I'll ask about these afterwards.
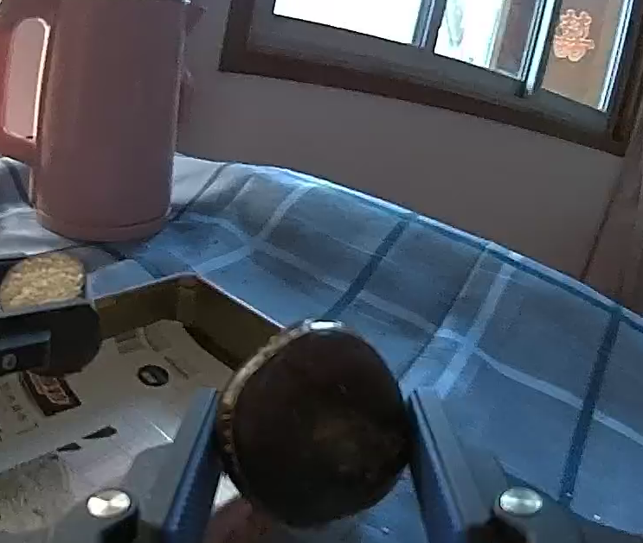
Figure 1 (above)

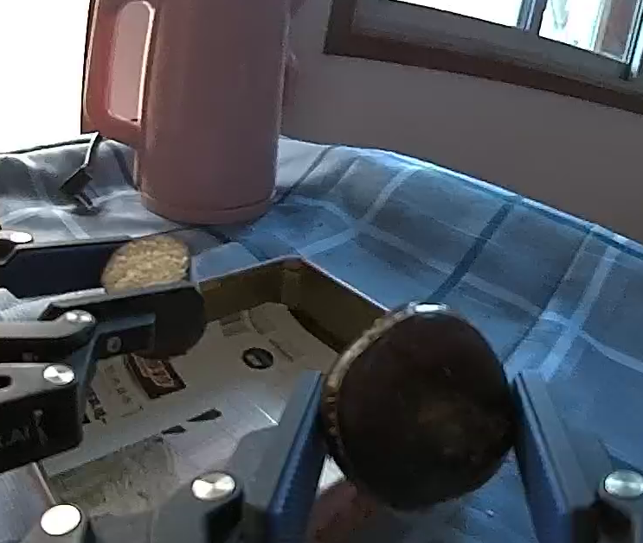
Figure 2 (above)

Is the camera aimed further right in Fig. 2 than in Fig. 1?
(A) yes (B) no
(B) no
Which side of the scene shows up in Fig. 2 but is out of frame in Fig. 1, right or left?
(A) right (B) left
(B) left
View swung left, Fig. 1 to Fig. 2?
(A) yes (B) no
(A) yes
